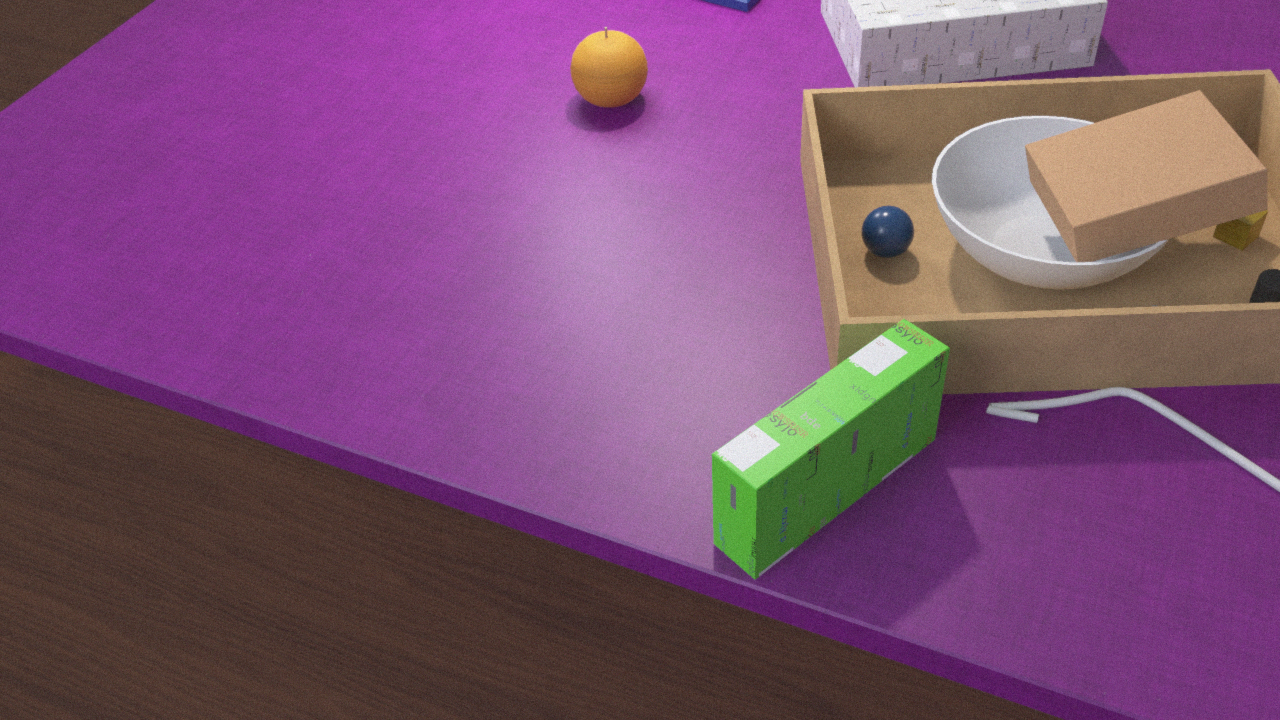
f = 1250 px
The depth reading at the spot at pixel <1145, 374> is 0.91 meters.
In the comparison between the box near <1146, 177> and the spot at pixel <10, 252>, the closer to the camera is the box near <1146, 177>.
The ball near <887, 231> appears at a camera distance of 1.01 meters.
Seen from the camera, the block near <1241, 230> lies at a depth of 1.01 meters.
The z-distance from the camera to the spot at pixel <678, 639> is 1.63 meters.
